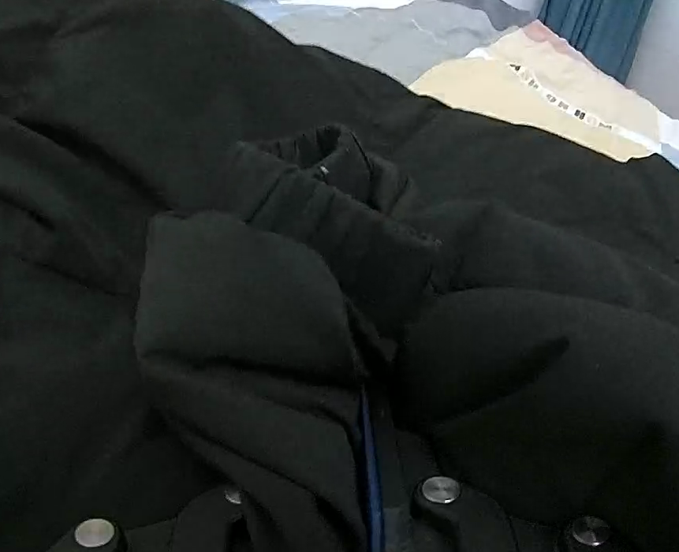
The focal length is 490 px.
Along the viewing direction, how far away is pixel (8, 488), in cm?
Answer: 9.2 centimeters
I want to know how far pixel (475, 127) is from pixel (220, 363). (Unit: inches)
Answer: 9.1 inches
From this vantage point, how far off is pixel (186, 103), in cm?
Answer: 19.8 centimeters
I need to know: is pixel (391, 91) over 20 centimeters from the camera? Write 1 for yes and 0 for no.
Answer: 1
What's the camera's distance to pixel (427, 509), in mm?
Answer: 74 millimeters
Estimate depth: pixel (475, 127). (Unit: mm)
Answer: 268 millimeters
